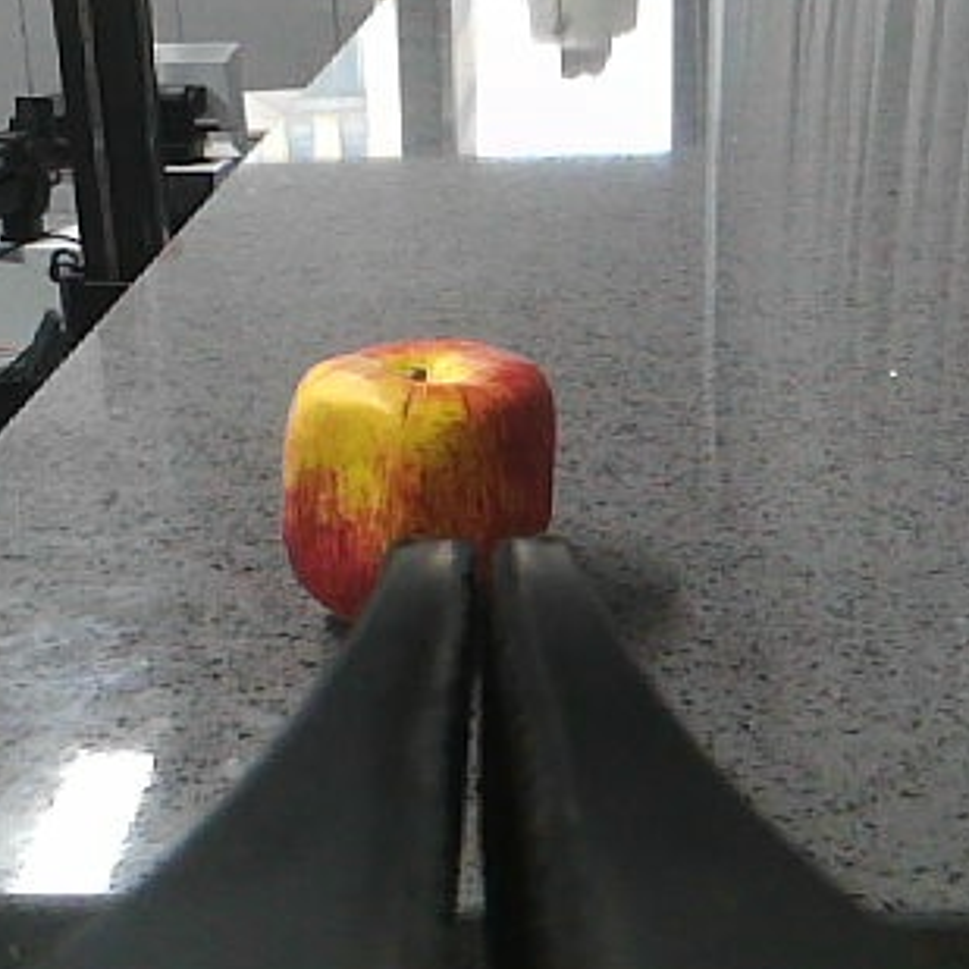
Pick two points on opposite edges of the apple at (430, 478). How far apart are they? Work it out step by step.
Actual size ≈ 6.6 cm
Endpoints: (283, 478), (553, 478)
Size in pixels = 553 - 283 = 270 px
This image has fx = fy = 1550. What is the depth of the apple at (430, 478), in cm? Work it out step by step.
Distance = focal length × actual size / size in pixels = 1550 × 6.6 / 270 = 37.9 cm
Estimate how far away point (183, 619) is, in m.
0.40
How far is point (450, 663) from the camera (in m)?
0.10
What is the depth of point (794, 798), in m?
0.32
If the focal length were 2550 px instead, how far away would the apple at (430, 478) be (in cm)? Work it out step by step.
Distance = focal length × actual size / size in pixels = 2550 × 6.6 / 270 = 62.3 cm
